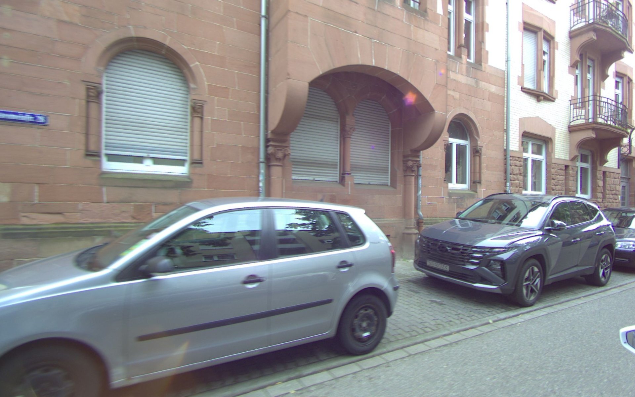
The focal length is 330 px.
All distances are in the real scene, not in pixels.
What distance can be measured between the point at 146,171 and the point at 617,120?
16845 mm

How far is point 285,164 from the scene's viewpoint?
259 inches

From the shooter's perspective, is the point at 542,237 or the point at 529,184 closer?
the point at 542,237

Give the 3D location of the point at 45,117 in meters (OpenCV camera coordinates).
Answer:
(-3.93, -1.15, 4.67)

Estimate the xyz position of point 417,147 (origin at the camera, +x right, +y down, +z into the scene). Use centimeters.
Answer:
(244, -128, 816)

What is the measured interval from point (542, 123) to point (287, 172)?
10364 mm

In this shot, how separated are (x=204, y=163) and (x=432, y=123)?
502 cm

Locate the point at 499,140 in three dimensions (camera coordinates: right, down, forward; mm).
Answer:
(5789, -1878, 10474)

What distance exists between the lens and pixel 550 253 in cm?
524

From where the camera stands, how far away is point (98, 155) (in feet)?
17.0

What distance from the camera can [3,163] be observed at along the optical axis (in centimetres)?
442

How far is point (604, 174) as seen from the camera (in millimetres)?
14567

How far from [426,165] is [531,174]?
21.2 feet

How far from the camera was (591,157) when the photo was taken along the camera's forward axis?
45.9 feet

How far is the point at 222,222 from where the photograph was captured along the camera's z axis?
3781 mm

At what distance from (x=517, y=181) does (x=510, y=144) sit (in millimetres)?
1217

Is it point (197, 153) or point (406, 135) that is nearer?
point (197, 153)

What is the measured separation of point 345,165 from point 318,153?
67 centimetres

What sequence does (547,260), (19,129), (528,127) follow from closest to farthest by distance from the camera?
(19,129) → (547,260) → (528,127)

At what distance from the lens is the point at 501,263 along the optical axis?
15.2 feet

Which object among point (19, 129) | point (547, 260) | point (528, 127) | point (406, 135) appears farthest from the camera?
point (528, 127)

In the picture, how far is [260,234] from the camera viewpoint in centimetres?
271

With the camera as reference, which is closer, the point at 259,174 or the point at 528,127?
the point at 259,174
